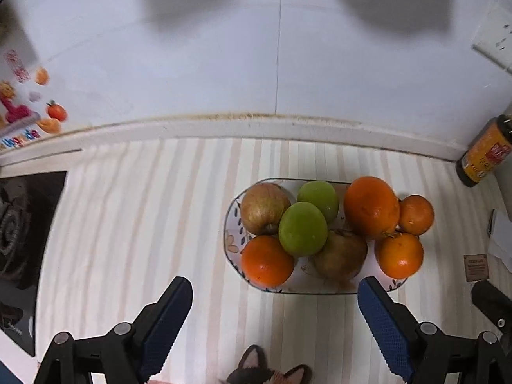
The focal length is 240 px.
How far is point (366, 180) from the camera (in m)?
0.29
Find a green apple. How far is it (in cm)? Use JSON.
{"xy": [303, 230], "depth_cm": 24.4}
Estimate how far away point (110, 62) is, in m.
0.24
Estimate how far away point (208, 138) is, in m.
0.40
